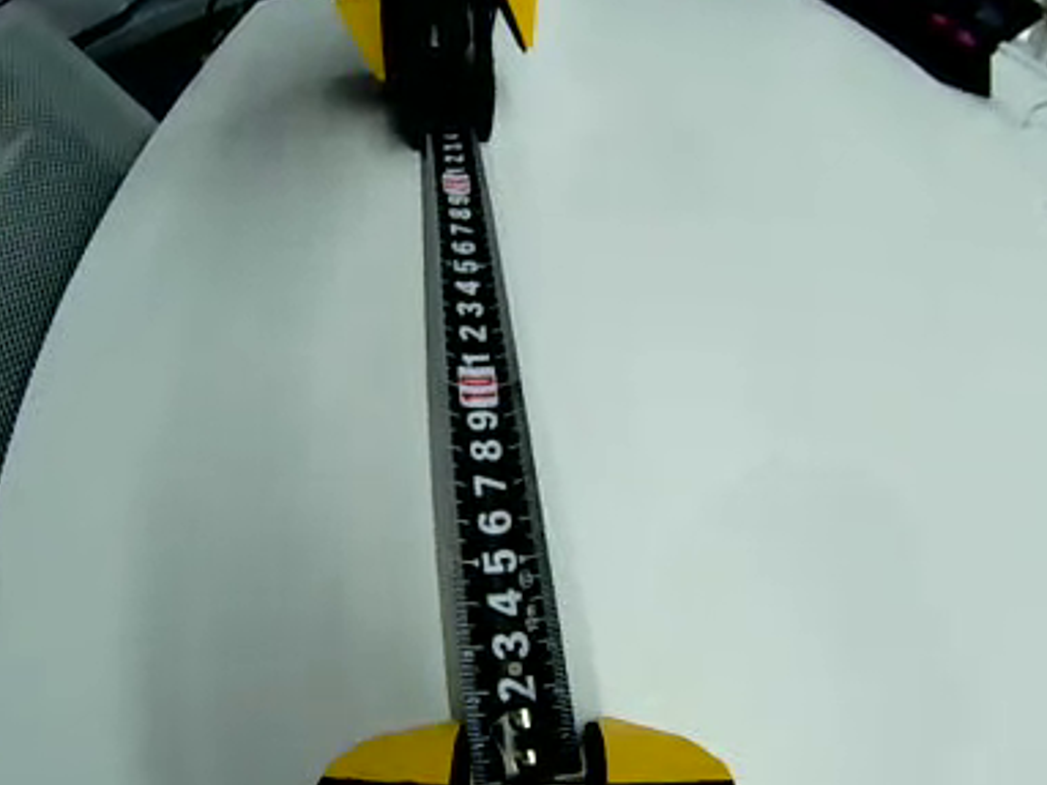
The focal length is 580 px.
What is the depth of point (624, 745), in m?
0.090
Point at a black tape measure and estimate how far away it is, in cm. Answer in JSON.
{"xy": [518, 717], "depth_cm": 11.5}
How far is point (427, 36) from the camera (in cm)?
20.6
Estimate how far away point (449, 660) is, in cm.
13.6
